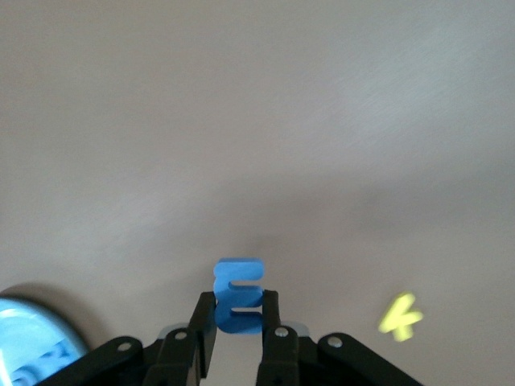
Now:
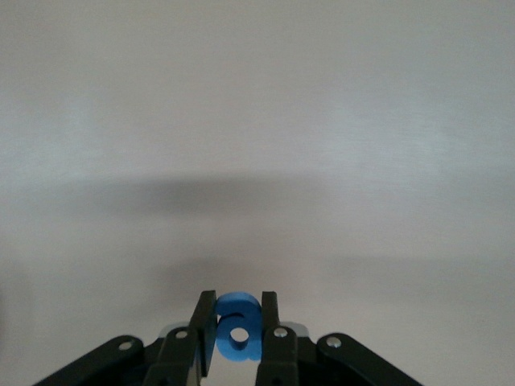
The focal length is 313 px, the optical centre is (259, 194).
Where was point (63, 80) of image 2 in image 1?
[88, 109]
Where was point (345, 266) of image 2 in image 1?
[409, 164]
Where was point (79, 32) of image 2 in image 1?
[84, 63]
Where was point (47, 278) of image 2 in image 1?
[142, 287]
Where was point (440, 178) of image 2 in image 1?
[475, 31]
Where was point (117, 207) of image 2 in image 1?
[173, 199]
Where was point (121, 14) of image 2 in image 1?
[110, 29]
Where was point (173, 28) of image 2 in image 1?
[157, 18]
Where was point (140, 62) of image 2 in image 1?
[142, 62]
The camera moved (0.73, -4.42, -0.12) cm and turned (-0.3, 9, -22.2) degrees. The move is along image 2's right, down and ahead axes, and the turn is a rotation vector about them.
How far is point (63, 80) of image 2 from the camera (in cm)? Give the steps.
In image 1: (88, 109)
Lens distortion: small
With the camera's turn undone = (88, 109) rotated by (0.3, -9, 22.2) degrees = (70, 25)
Disparity in y = 25 - 80 = -55 px
Pixels from centre = 25 - 194 = -169 px
Depth = (focal length * move down - pixels from centre * move ahead) / disparity = (313 * (-4.42) - (-169) * (-0.12)) / (-55) = (-1383.46 - 20.28) / (-55) = -1403.74 / (-55) = 25.5 cm
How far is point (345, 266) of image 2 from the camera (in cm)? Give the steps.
In image 1: (409, 164)
Lens distortion: small
With the camera's turn undone = (409, 164) rotated by (0.3, -9, 22.2) degrees = (354, 211)
Disparity in y = 211 - 266 = -55 px
Pixels from centre = 211 - 194 = 17 px
Depth = (focal length * move down - pixels from centre * move ahead) / disparity = (313 * (-4.42) - 17 * (-0.12)) / (-55) = (-1383.46 - (-2.04)) / (-55) = -1381.42 / (-55) = 25.1 cm
